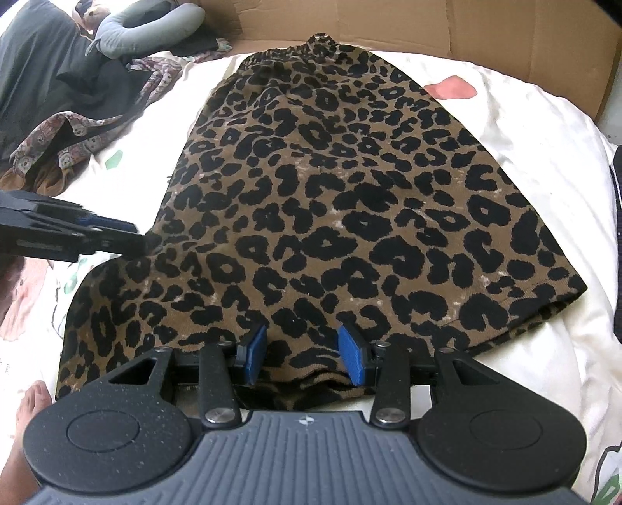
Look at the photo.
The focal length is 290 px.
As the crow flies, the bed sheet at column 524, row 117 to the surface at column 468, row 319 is 23.6 centimetres.
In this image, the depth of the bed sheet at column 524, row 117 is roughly 20.5 centimetres.
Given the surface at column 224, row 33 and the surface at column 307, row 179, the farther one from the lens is the surface at column 224, row 33.
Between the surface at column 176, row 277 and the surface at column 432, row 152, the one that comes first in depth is the surface at column 176, row 277.
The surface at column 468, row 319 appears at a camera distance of 13.9 centimetres.
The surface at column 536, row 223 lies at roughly 14.2 centimetres from the camera.
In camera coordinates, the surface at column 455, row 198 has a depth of 17.5 centimetres.
